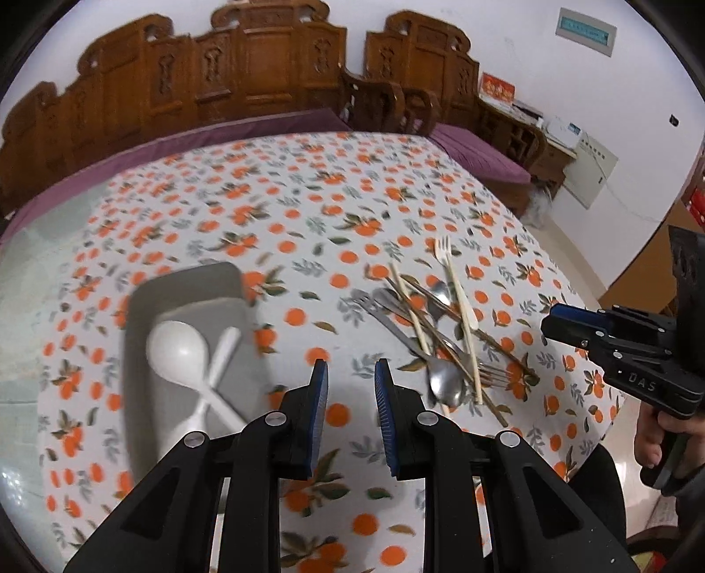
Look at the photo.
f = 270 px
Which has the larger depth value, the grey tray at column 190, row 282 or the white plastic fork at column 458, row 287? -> the white plastic fork
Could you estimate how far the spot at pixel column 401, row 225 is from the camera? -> 38.2 centimeters
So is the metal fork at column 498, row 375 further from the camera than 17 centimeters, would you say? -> yes
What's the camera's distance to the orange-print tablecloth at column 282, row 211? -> 36.6 centimeters
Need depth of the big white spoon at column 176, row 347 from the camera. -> 20.5 centimeters
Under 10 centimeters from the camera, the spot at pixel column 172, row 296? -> no
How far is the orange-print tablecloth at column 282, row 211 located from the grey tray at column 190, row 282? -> 18.3 centimeters
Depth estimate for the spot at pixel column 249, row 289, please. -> 28.1 centimeters
